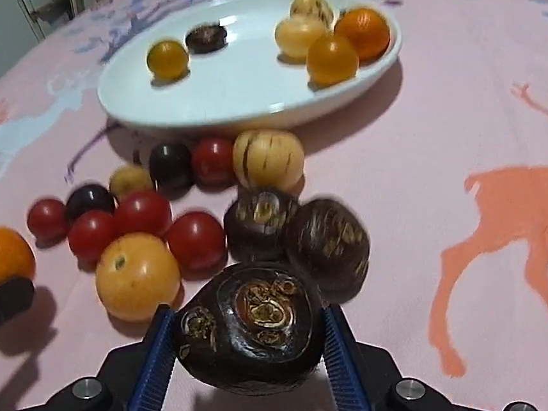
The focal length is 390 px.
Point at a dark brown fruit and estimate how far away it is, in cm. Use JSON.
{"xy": [249, 332], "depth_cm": 10.4}
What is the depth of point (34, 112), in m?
0.390
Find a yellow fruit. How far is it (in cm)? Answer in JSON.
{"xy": [168, 57], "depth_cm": 31.5}
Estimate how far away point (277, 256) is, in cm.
18.4
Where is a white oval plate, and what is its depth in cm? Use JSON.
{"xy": [239, 86], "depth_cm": 30.6}
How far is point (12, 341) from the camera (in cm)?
19.1
